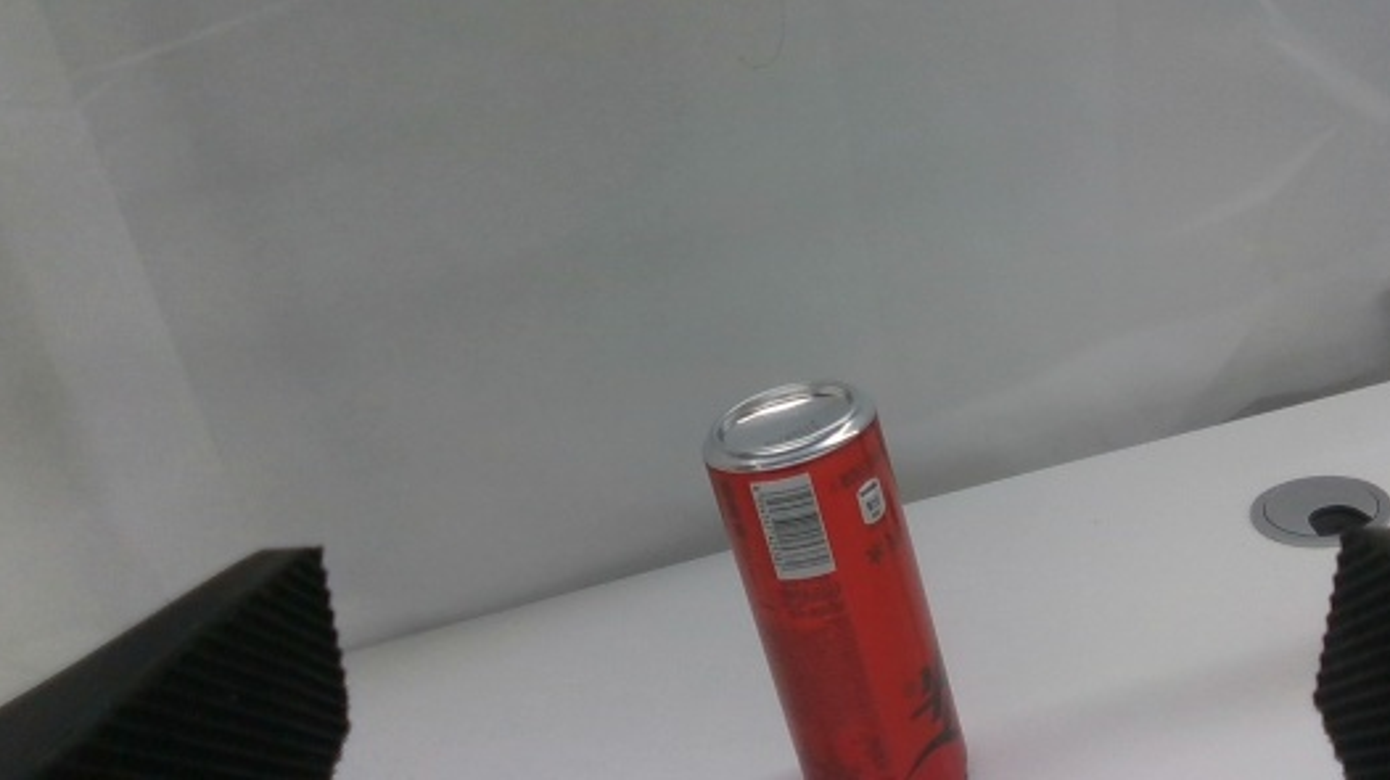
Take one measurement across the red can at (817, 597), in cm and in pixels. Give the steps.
Physical size ≈ 5.1 cm
Edge pixels: (755, 614), (918, 570)
Apparent size = √((918 − 755)² + (614 − 570)²) = 169 px
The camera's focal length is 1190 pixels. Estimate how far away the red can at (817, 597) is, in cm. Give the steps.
Distance = focal length × physical size ÷ apparent size = 1190 × 5.1 ÷ 169 = 35.9 cm
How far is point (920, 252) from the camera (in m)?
0.59
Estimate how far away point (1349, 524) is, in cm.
48.2
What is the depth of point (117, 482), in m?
0.58
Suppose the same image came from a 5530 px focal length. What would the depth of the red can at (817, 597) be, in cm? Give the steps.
Distance = focal length × physical size ÷ apparent size = 5530 × 5.1 ÷ 169 = 166.9 cm
